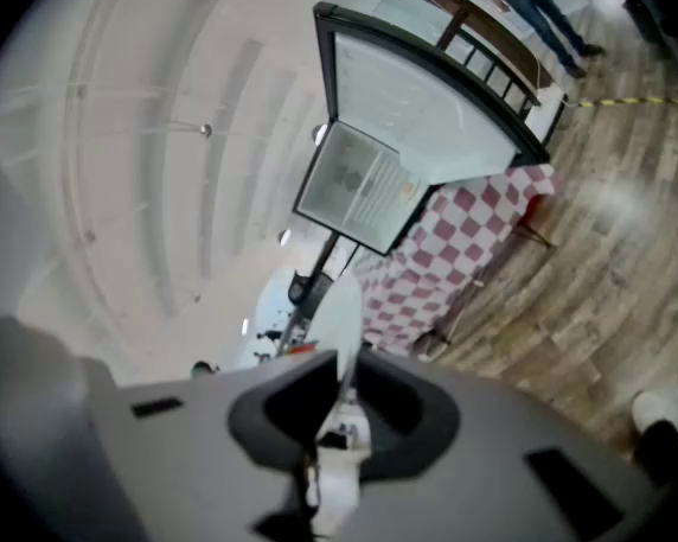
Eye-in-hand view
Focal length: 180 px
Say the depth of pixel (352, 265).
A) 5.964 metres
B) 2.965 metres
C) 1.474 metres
C)
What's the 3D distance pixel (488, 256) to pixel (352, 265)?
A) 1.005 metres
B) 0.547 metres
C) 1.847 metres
A)
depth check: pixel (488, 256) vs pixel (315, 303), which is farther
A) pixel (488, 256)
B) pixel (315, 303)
B)
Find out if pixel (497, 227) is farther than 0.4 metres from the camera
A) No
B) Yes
B)
